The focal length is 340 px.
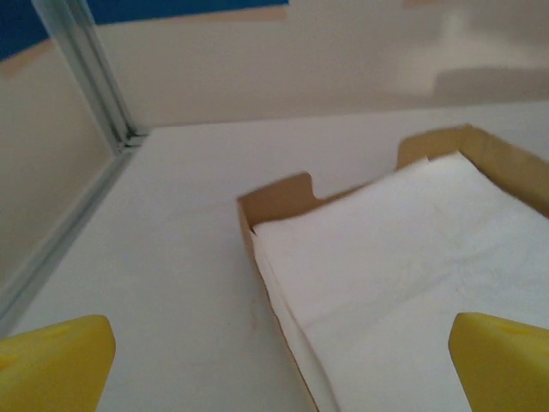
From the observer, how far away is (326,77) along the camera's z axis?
1.450ft

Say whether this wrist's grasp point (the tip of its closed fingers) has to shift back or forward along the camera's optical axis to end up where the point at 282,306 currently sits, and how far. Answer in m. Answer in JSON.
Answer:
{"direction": "forward", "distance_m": 0.104}

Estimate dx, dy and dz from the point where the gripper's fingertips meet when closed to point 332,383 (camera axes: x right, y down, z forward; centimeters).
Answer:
(2.7, 5.3, 7.3)

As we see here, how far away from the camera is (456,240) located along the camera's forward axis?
232 mm

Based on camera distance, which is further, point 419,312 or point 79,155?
point 79,155

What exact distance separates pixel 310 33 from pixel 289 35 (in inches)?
1.03

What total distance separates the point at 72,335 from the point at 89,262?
236mm

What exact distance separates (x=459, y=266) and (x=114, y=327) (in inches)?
9.31

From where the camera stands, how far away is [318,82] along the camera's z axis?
0.448m

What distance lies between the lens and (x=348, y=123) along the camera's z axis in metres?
0.415

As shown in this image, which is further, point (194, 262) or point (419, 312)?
point (194, 262)

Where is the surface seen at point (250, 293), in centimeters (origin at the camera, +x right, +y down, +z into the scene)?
(-1.7, 6.4, 24.2)

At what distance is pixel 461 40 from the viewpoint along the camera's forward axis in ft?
1.297

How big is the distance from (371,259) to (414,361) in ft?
0.221

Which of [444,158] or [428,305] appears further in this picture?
[444,158]

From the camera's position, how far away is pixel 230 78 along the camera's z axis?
1.501 feet

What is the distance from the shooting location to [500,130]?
1.196 feet

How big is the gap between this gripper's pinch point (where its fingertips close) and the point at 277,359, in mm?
125

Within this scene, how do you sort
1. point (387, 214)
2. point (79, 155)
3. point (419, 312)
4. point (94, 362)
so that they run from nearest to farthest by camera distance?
1. point (94, 362)
2. point (419, 312)
3. point (387, 214)
4. point (79, 155)

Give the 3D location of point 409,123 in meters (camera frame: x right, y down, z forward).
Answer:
(0.159, -0.097, 0.397)

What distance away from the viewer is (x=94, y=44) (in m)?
0.436

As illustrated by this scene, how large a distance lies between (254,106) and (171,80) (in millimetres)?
121

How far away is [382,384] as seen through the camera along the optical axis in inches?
6.49

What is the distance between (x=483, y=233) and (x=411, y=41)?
0.901 ft

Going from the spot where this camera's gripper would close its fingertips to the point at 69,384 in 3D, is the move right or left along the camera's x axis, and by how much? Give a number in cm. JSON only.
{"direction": "left", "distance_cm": 4.9}

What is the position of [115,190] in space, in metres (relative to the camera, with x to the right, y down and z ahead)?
(-0.172, -0.016, 0.361)

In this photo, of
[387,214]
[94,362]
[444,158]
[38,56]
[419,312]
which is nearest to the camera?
[94,362]
